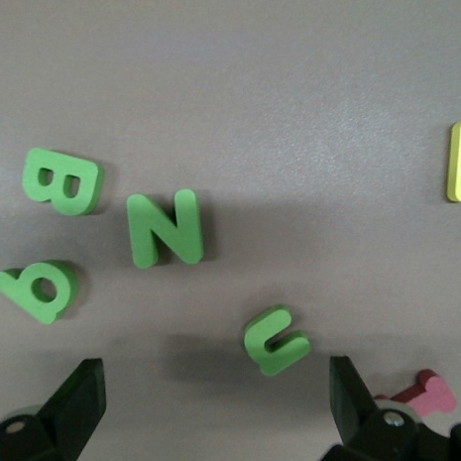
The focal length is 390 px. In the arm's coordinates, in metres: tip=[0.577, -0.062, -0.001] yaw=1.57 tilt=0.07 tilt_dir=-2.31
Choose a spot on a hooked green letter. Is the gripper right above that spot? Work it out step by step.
Hooked green letter: at (258, 343)
Spot straight below the gripper: (219, 356)
Gap right in the image: about 0.017 m
Gap up in the image: about 0.009 m
Image right, in the arm's axes = (cos(yaw), sin(yaw)) = (cos(1.57), sin(1.57)) = (0.001, 1.000)
Image up, in the arm's axes = (-sin(yaw), cos(yaw)) = (-1.000, 0.001)
Move = gap right * image right + gap up * image up = 0.017 * (0.001, 1.000) + 0.009 * (-1.000, 0.001) = (-0.009, 0.017) m
Target = tip + move = (0.577, -0.062) + (-0.009, 0.017) = (0.568, -0.045) m
Distance to move = sqrt((-0.009)^2 + 0.017^2) = 0.019 m
Lined up (within 0.02 m)? 0.019 < 0.02, so yes
